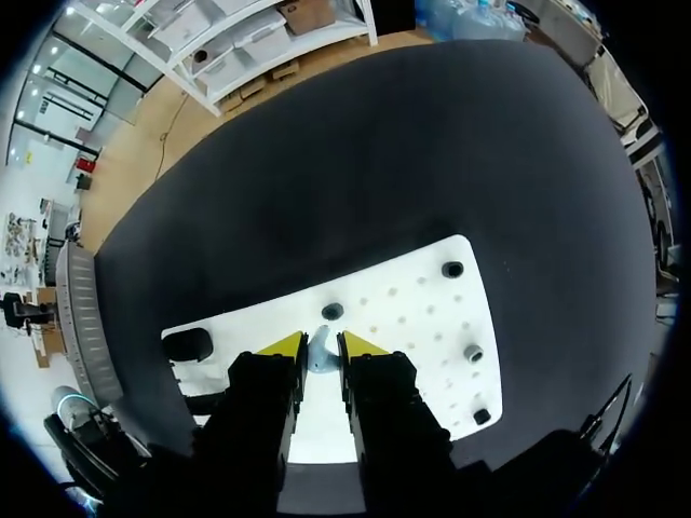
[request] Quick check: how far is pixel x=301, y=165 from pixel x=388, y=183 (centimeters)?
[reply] 6.9
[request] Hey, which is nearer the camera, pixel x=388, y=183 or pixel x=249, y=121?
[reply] pixel x=388, y=183
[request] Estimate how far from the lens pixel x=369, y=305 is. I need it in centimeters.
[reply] 14.3
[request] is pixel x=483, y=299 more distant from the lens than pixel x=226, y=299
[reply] no
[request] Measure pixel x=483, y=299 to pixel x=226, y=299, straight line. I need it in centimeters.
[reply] 19.7
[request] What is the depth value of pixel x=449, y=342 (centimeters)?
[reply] 12.8
